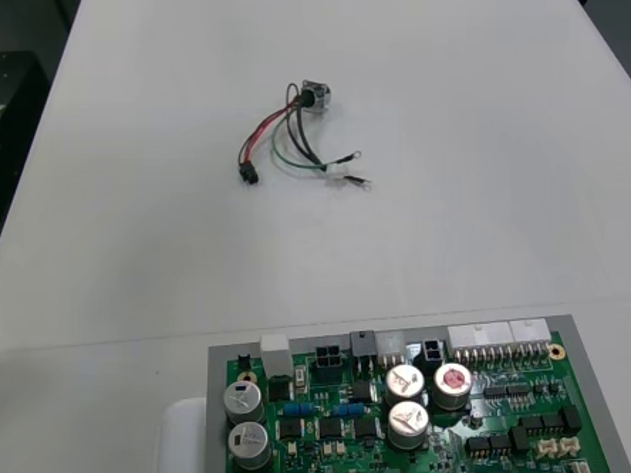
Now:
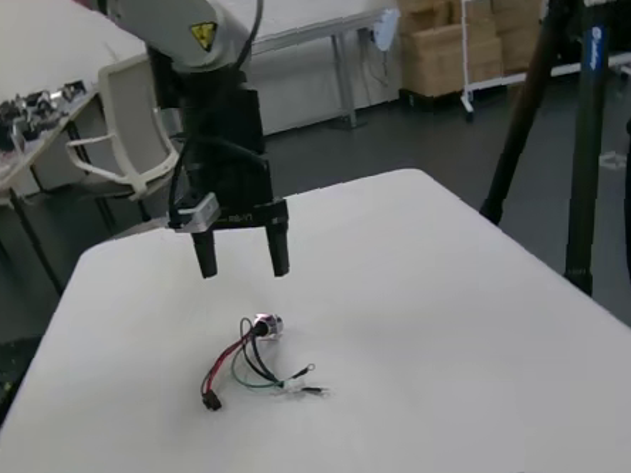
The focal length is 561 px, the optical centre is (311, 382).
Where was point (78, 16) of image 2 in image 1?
out of view
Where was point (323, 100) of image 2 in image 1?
out of view
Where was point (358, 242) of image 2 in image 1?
[426, 5]
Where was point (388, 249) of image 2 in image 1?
[459, 21]
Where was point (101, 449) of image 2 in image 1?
[133, 206]
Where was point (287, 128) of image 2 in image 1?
out of view
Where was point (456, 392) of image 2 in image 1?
[501, 210]
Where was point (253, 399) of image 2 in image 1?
[293, 179]
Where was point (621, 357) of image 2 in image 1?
out of view
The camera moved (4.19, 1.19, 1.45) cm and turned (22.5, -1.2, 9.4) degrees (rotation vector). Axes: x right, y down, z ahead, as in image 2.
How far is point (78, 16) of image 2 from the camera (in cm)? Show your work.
Match in image 1: out of view, so can't triangulate
Depth by eye: about 398.8 cm
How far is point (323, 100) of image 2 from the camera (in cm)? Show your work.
Match in image 1: out of view, so can't triangulate
Depth by eye: about 459.1 cm
